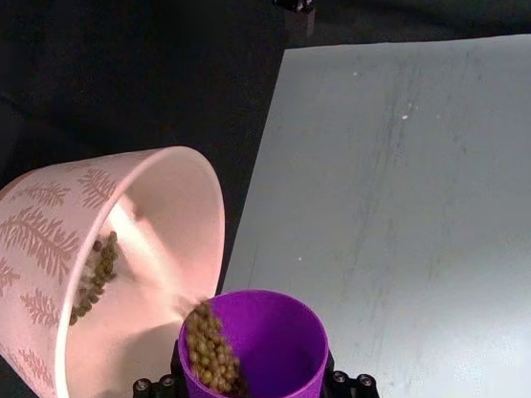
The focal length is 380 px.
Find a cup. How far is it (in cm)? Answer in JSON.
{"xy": [158, 197], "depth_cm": 22.5}
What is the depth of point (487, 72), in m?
0.709
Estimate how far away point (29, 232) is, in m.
0.141
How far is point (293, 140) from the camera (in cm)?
80.1
